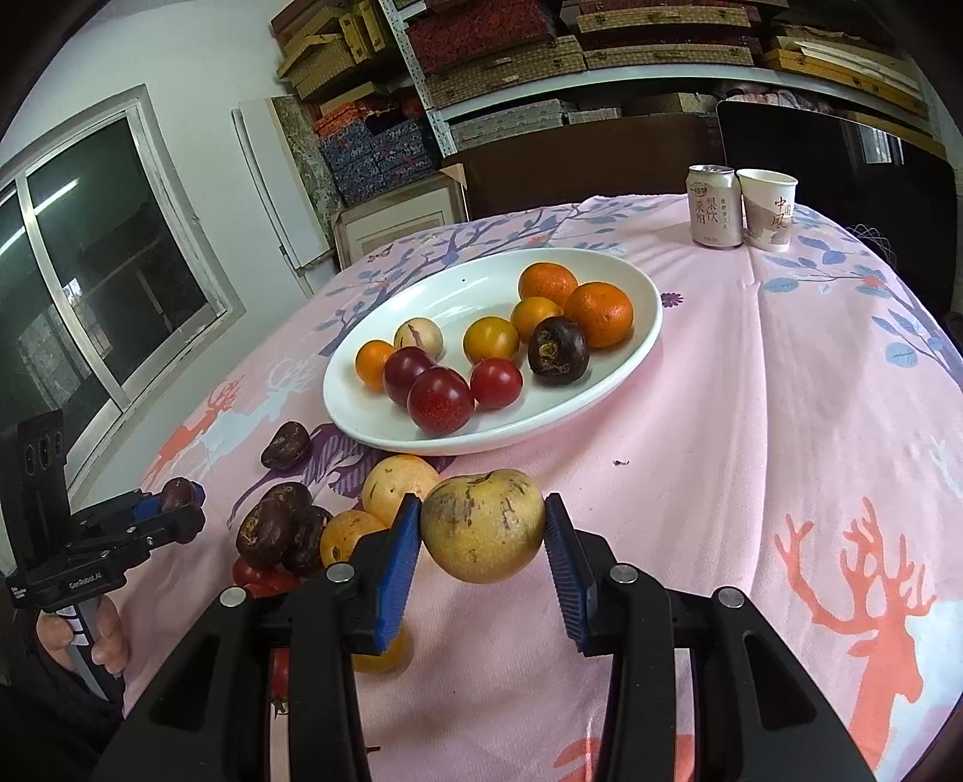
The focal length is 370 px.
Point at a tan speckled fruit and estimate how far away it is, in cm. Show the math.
Location: (483, 525)
Endpoints: (422, 538), (544, 518)
Apparent span = sqrt((544 - 422)**2 + (538 - 518)**2) = 124 px
True span ~ 3.8 cm
Distance from the camera = focal length * true span / apparent span = 370 * 3.8 / 124 = 11.3 cm
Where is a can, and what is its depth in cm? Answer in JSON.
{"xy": [714, 188], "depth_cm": 27.8}
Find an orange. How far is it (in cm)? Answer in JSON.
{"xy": [600, 308], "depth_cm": 21.7}
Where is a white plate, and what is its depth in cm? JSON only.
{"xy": [469, 292], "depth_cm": 35.6}
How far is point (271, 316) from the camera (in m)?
1.281
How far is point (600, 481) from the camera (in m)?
0.174
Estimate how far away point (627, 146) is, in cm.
84.1
